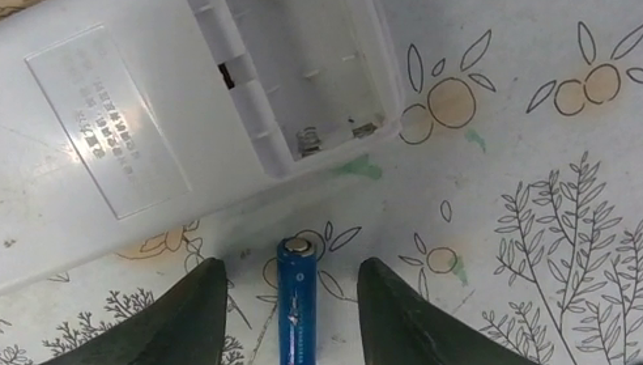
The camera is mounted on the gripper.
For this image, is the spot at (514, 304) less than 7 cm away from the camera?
no

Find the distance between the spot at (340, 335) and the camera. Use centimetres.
16.1 cm

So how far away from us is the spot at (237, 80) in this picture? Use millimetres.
119 mm

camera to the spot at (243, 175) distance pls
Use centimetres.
12.2 cm

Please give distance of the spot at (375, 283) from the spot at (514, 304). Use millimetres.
59 mm

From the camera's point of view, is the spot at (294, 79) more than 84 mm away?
yes

